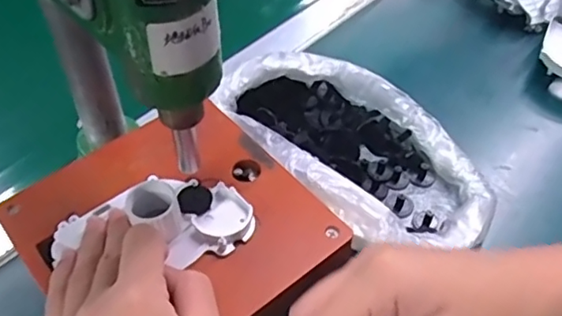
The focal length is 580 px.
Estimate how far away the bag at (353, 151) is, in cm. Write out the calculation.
Opposite edges: (270, 54), (455, 247)
True size: about 19.7 cm
Apparent size = sqrt((455 - 270)^2 + (247 - 54)^2) = 267 px
Distance = focal length * true size / apparent size = 580 * 19.7 / 267 = 42.8 cm
